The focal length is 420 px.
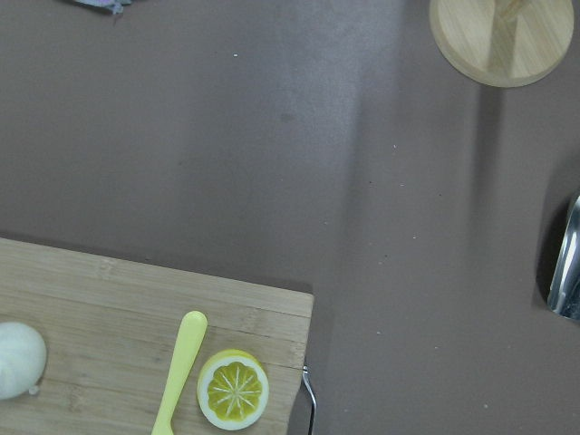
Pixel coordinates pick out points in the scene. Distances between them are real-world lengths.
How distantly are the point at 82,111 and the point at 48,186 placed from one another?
7.8cm

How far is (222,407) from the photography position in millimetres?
342

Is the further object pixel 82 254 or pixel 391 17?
pixel 391 17

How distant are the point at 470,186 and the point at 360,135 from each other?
119 millimetres

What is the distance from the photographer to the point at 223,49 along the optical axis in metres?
0.42

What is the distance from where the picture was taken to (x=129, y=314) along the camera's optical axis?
0.36 metres

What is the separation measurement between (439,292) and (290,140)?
0.20 m

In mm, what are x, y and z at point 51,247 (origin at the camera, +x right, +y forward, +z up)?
(-213, 371, -28)

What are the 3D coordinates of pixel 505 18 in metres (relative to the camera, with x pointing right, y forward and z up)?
(0.217, 0.423, 0.201)

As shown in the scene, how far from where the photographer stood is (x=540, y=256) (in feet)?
1.32

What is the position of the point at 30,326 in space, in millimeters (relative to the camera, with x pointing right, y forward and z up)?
(-224, 359, -95)

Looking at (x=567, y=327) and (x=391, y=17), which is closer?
(x=567, y=327)

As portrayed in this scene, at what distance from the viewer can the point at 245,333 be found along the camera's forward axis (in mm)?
366

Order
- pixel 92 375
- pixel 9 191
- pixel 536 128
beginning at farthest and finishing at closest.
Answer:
pixel 536 128, pixel 9 191, pixel 92 375

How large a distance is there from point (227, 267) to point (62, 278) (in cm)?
14.2

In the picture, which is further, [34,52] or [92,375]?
[34,52]

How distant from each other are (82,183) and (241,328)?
203mm

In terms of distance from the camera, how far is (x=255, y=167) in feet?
1.33

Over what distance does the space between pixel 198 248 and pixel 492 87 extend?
0.34m

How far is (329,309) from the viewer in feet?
1.28

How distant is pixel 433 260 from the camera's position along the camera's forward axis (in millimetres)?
400

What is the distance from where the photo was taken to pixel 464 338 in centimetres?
39.1

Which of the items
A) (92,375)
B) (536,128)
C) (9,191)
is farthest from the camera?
(536,128)
